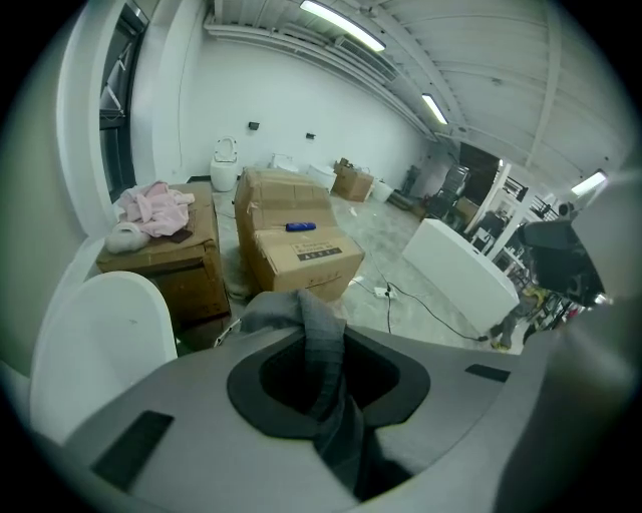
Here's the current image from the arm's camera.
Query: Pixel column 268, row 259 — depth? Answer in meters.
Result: Somewhere near 0.619 m.
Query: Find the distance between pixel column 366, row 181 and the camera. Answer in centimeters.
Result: It's 331.5 cm away.
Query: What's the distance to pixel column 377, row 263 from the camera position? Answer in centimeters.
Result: 171.5 cm or so.
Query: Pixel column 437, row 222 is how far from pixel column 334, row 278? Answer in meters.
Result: That's roughly 2.035 m.
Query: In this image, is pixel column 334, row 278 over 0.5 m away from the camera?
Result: Yes.
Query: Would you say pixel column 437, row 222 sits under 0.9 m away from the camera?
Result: No.
